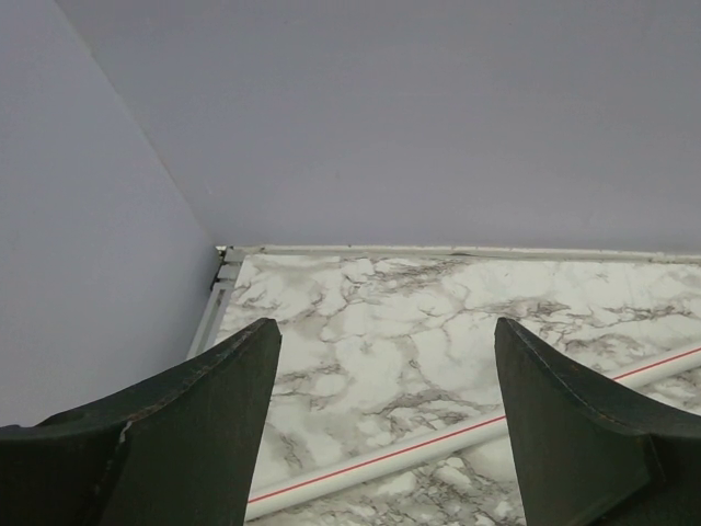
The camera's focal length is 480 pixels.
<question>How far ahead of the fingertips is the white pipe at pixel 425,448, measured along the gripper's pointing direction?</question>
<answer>About 87 millimetres</answer>
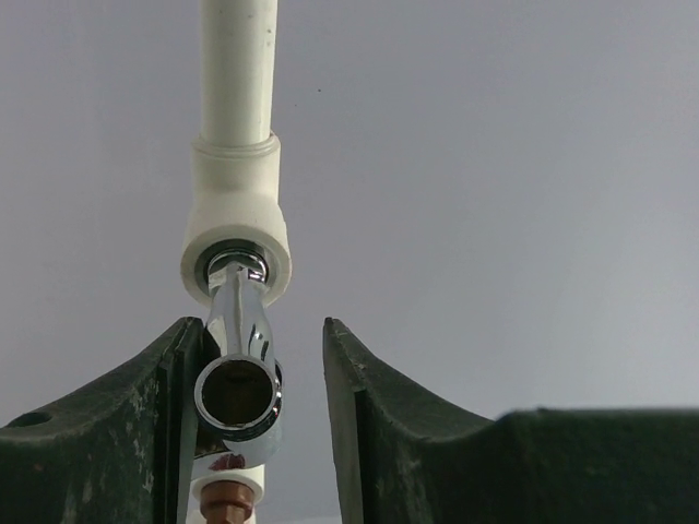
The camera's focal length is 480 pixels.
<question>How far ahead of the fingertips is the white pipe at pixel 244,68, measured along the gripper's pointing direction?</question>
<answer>About 62 millimetres</answer>
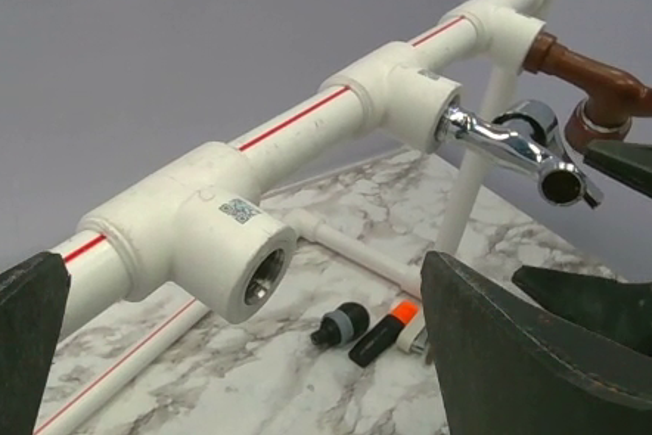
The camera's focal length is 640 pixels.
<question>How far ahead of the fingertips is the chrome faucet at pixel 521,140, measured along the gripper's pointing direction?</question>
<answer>About 122 millimetres</answer>
